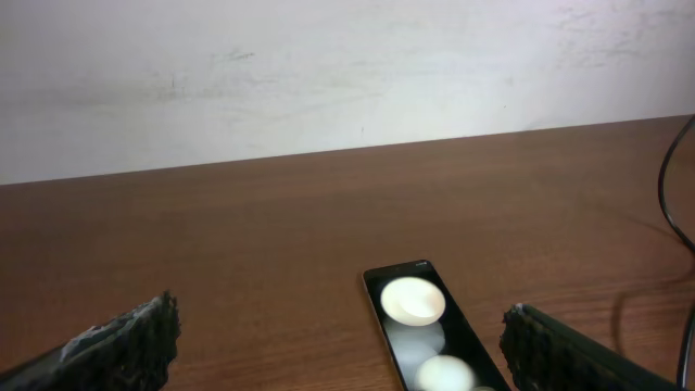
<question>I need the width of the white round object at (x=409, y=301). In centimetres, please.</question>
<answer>5.5</answer>
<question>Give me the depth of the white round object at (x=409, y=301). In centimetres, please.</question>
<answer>30.9</answer>
